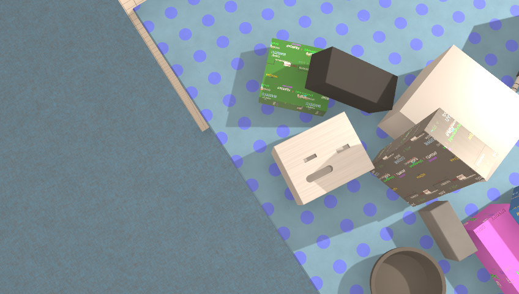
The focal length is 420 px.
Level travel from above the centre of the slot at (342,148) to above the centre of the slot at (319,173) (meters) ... 0.04 m
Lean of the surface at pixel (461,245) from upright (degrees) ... 90°
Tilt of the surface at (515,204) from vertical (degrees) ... 1°
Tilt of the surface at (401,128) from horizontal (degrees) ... 90°
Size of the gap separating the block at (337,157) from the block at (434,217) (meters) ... 0.09 m
